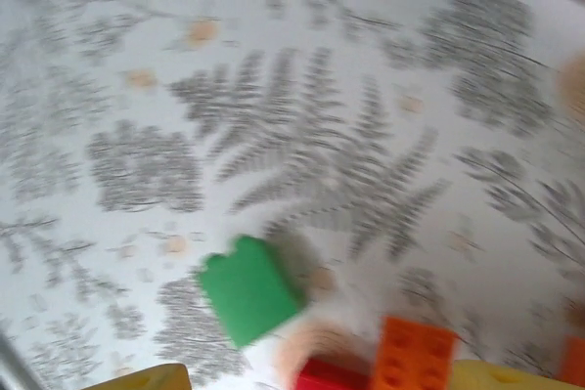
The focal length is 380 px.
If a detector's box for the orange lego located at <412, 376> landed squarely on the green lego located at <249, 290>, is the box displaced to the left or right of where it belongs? Left.
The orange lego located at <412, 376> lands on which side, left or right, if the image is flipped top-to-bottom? Right.
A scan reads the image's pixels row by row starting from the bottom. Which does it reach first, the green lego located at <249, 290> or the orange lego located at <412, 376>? The orange lego.
